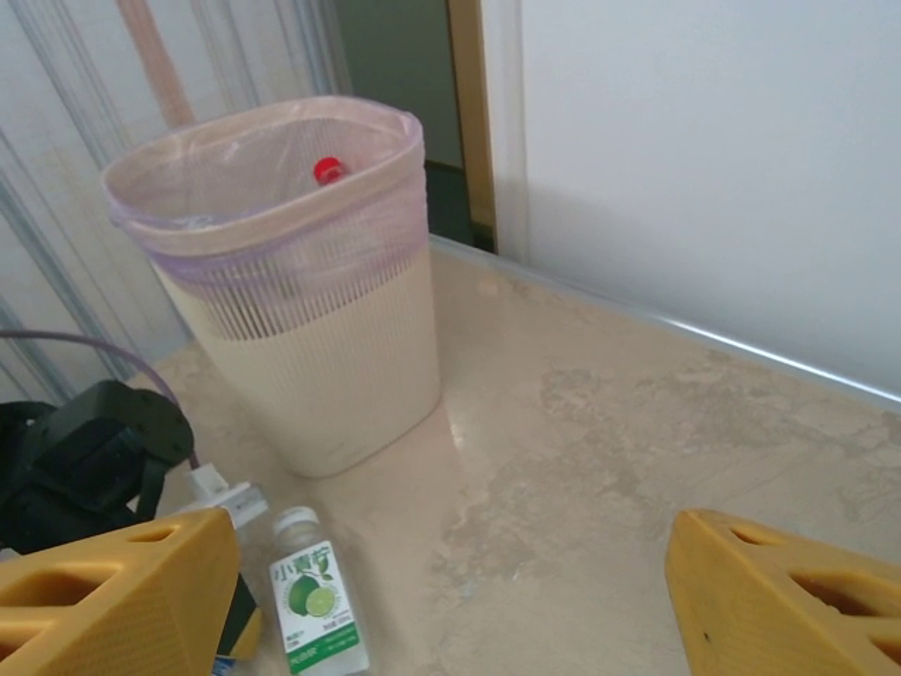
- How far ahead of the fingertips, in the direction they point, is the lime bottle? In m, please. Format: JSON
- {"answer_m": 0.209}
- how far left or right do the fingers have to go to be in line with the lime bottle
In m, please. Format: JSON Count left as positive.
- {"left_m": 0.102}
- Please report the up or down distance, in the wrist camera image, between the gripper's pointing line and the lime bottle. In m, please. Format: JSON Use signs: + is down.
- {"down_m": 0.308}
